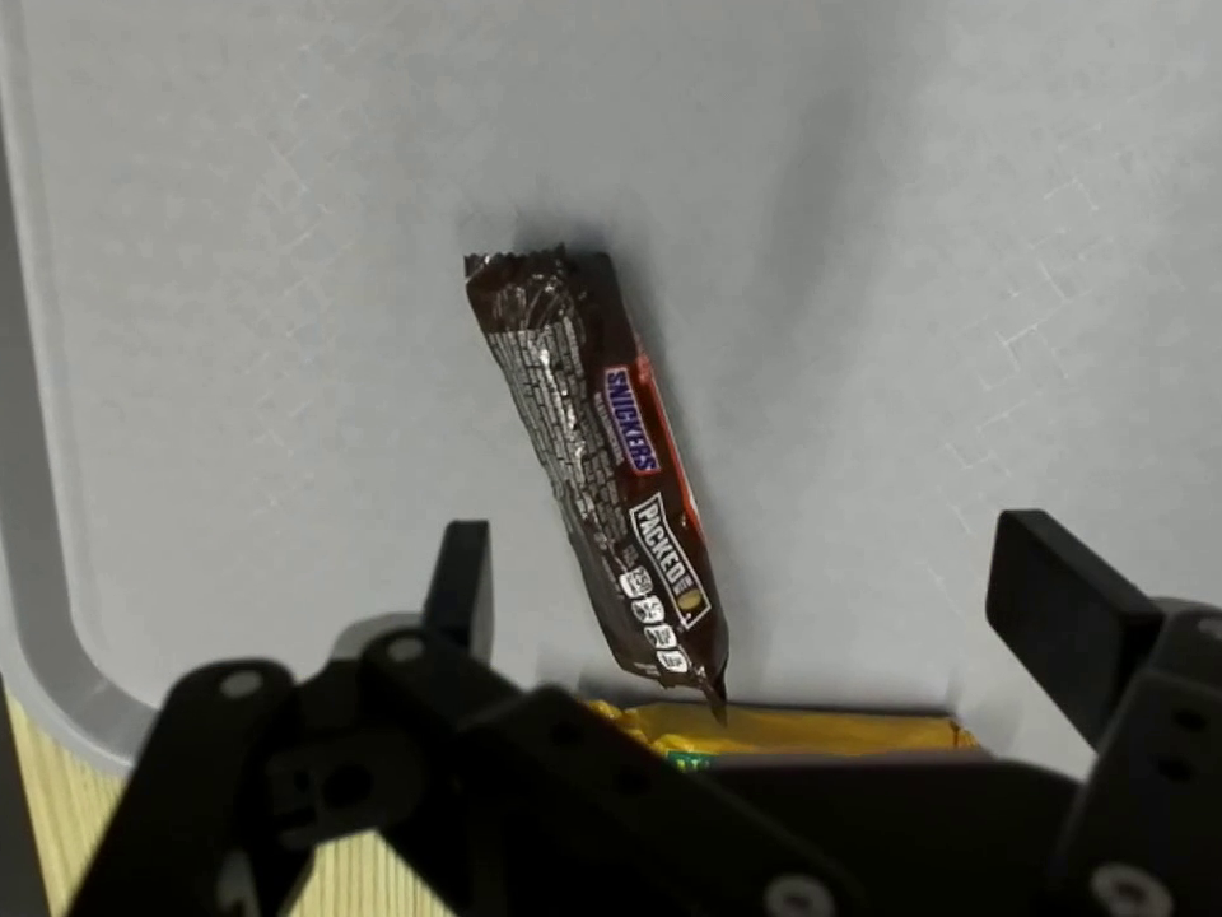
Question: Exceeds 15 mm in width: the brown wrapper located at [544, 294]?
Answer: Yes.

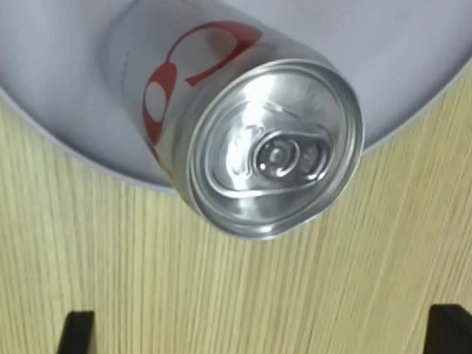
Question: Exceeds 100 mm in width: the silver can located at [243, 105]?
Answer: No.

